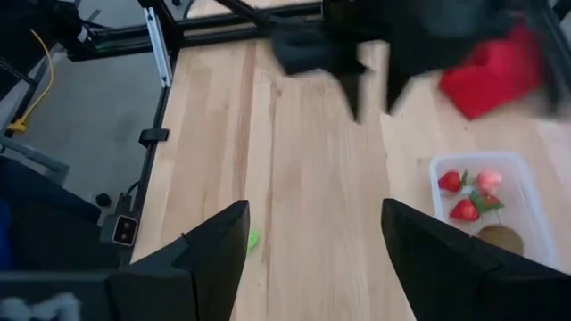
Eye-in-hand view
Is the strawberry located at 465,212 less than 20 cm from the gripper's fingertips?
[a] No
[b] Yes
a
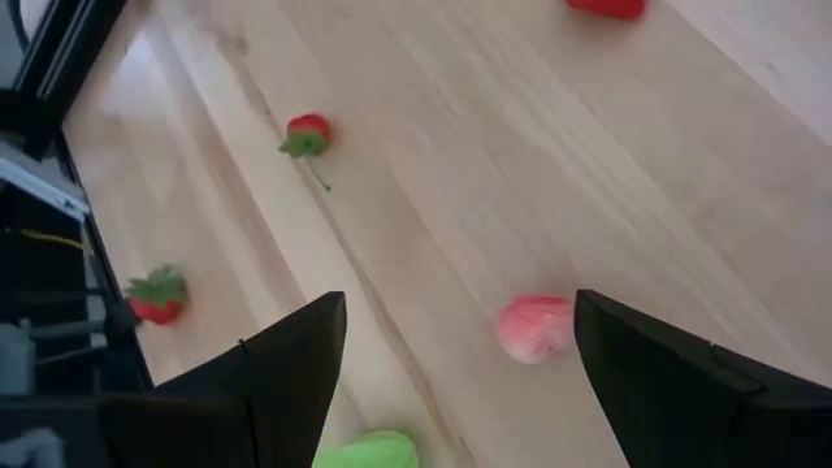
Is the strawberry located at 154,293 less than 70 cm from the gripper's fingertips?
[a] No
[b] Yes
b
